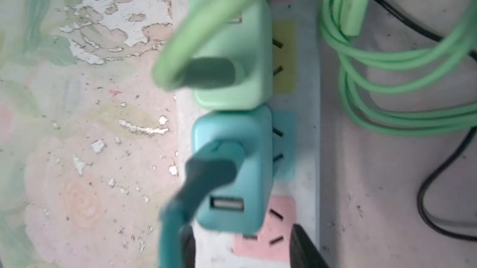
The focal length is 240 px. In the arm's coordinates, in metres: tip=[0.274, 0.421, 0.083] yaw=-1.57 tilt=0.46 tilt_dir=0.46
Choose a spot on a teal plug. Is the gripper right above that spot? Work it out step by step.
Teal plug: pixel (231, 210)
Where the gripper would land: (257, 176)
Offset right in the picture ~ 0.000 m
Offset up in the picture ~ 0.015 m (measured in the arm's xy plane; from this camera angle, the point appears below the landing spot)
Picture right, in the arm's axes = (cos(yaw), sin(yaw)) = (cos(-1.57), sin(-1.57)) = (0.001, -1.000)
Picture up, in the arm's axes = (-sin(yaw), cos(yaw)) = (1.000, 0.001)
Move = offset right * picture right + offset up * picture up = 0.000 * (0.001, -1.000) + 0.015 * (1.000, 0.001) = (0.015, 0.000) m
Goal = tip + move = (0.274, 0.421) + (0.015, 0.000) = (0.289, 0.421) m
Length of the move = sqrt(0.015**2 + 0.000**2) = 0.015 m
Lined up (within 0.02 m)? 0.015 < 0.02, so yes
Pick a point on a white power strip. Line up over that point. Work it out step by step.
White power strip: pixel (229, 253)
Where the gripper would land: (257, 176)
Offset right in the picture ~ -0.012 m
Offset up in the picture ~ -0.031 m
Picture right, in the arm's axes = (cos(yaw), sin(yaw)) = (cos(-1.57), sin(-1.57)) = (0.001, -1.000)
Picture up, in the arm's axes = (-sin(yaw), cos(yaw)) = (1.000, 0.001)
Move = offset right * picture right + offset up * picture up = -0.012 * (0.001, -1.000) + (-0.031) * (1.000, 0.001) = (-0.031, 0.012) m
Goal = tip + move = (0.274, 0.421) + (-0.031, 0.012) = (0.243, 0.433) m
Length of the move = sqrt((-0.031)**2 + 0.012**2) = 0.033 m
Lined up before moving (within 0.02 m)? 0.033 >= 0.02, so no
